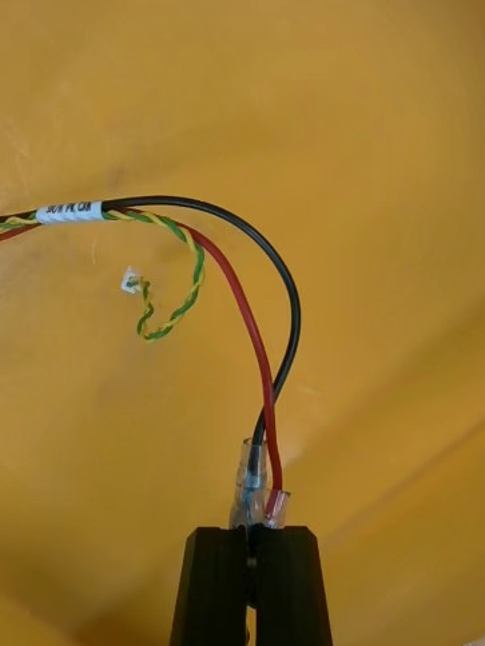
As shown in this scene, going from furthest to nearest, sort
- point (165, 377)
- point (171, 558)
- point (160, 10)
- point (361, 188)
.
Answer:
1. point (171, 558)
2. point (165, 377)
3. point (361, 188)
4. point (160, 10)

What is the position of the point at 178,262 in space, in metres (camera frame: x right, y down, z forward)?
(-0.021, -0.020, 0.175)

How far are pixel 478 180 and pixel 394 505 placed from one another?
0.126 meters

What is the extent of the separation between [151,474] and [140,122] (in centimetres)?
12.9

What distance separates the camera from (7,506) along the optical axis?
21.0cm

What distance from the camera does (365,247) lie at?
0.571ft

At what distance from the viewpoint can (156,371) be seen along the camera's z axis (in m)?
0.190

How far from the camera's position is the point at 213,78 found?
0.502 ft

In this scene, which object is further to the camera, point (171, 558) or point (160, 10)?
point (171, 558)

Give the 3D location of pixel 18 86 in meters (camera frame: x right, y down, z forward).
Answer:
(-0.067, -0.071, 0.153)

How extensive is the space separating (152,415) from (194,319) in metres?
0.041

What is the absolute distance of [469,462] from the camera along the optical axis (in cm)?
19.8

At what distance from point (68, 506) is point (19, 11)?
174mm

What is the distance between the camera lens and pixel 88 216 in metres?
0.156

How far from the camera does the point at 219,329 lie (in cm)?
18.4

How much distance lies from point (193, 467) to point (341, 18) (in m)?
0.163

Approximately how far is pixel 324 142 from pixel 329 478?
0.416ft

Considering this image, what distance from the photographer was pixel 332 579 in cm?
20.7

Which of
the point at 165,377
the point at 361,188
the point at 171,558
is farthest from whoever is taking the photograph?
the point at 171,558

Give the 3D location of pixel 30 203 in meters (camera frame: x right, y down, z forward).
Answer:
(-0.067, -0.038, 0.166)

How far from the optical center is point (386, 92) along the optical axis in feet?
0.511

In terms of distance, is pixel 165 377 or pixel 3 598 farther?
pixel 3 598
